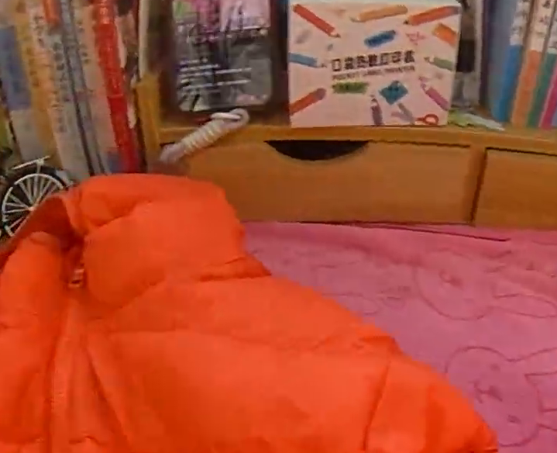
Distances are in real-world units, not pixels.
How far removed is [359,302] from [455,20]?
209mm

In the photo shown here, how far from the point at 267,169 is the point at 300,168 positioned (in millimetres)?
24

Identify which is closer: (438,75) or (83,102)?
(438,75)

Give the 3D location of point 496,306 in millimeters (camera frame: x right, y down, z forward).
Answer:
(154, 54, 388)

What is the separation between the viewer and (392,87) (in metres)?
0.400

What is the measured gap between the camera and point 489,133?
416 mm

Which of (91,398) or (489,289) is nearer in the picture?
(91,398)

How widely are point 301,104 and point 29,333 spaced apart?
9.32 inches

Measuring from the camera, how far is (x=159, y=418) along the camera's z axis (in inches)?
10.12

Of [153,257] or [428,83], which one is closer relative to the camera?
[153,257]

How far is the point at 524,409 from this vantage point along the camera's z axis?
314mm

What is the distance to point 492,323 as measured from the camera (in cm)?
37.5

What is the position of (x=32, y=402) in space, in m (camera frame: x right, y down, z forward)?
(-0.126, 0.079, 0.262)

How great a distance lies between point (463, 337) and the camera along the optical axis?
366mm

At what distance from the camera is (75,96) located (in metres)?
0.448

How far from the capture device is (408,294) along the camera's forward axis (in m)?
0.400

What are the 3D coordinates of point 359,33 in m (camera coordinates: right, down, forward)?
(0.050, -0.132, 0.378)

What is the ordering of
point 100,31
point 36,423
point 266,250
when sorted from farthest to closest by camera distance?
1. point 266,250
2. point 100,31
3. point 36,423

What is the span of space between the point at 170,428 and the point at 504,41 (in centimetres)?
35.0

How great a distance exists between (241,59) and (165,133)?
0.077 metres

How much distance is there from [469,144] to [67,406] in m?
0.327

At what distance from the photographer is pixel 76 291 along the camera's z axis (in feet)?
0.991

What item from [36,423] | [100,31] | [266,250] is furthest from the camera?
[266,250]
